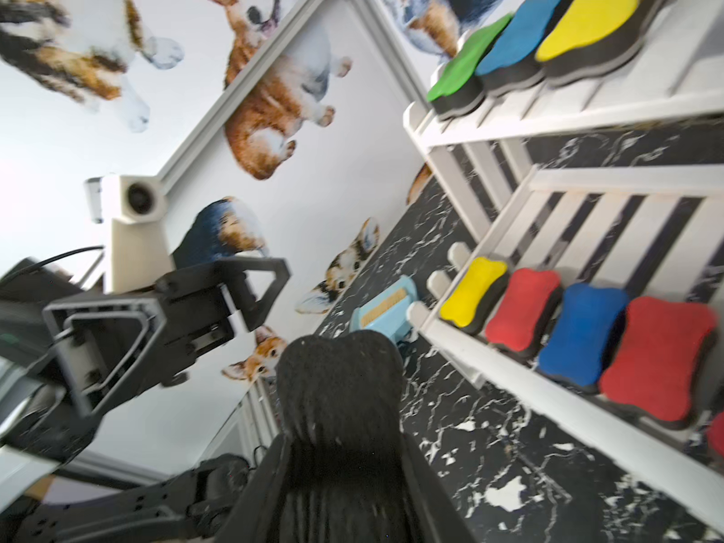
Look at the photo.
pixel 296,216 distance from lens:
67.7 cm.
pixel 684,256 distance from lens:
22.8 cm.
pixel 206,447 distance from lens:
72.6 cm.
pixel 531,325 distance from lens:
24.2 cm.
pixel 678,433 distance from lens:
17.6 cm.
